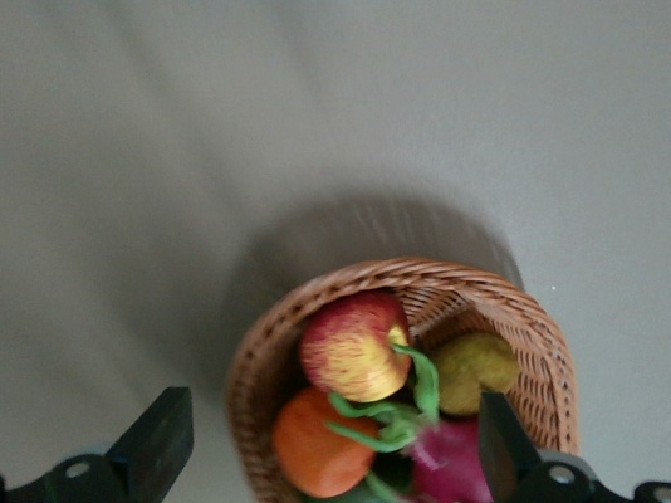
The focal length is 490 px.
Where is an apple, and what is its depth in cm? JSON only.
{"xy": [347, 356], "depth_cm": 29.7}
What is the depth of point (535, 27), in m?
0.308
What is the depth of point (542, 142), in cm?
33.7
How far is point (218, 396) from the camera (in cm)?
39.9
